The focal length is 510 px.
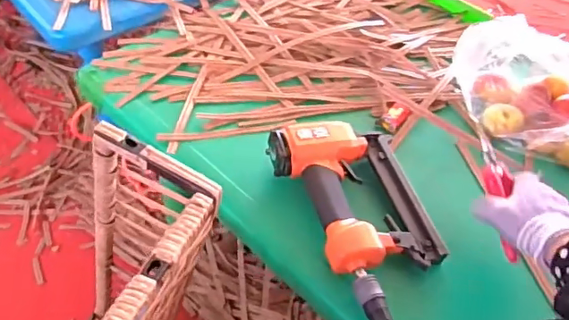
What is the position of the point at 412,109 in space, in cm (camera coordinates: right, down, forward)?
(18.6, -7.3, 74.6)

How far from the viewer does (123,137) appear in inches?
18.84

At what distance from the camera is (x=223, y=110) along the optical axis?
74.2 centimetres

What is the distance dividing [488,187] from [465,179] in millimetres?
138

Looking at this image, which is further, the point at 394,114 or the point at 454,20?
the point at 454,20

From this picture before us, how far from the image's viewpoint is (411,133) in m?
0.730

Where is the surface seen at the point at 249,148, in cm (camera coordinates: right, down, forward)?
(-4.6, -1.5, 67.7)

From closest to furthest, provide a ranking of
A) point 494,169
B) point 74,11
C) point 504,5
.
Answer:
1. point 494,169
2. point 74,11
3. point 504,5

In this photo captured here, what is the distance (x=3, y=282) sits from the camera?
1.034 m

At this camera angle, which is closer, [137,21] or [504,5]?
[137,21]

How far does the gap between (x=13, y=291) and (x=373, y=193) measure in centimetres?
78.0

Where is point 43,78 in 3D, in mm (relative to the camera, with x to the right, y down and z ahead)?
(-681, -231, 1452)

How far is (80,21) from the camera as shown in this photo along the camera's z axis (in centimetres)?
82.1

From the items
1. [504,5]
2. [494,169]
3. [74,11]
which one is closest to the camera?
[494,169]

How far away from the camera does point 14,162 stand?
4.040 ft

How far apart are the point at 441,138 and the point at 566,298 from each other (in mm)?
322

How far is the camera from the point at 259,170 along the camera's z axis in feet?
2.166

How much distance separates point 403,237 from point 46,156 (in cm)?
97.3

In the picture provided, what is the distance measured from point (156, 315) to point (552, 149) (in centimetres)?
57.0

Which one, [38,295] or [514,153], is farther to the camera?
[38,295]

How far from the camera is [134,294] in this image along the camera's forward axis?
40.3 centimetres

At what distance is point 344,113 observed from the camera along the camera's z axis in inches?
29.56

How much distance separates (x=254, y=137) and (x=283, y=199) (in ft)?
0.322
